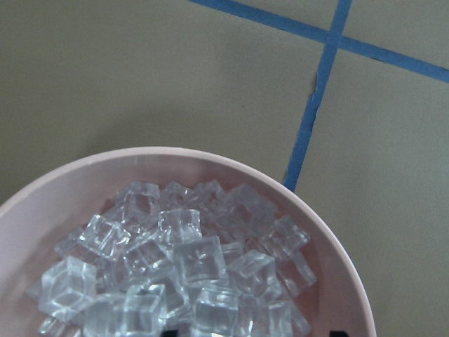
1. Teleop here, how wide is the ice at (69, 291) so I can set the jaws (cm)? Digits only.
3.2
2. What's the z-distance of the pink bowl from the camera (cm)? Digits only.
16.9
3. What depth would a depth sensor at the camera report for the ice at (69, 291) (cm)? Digits only.
16.9
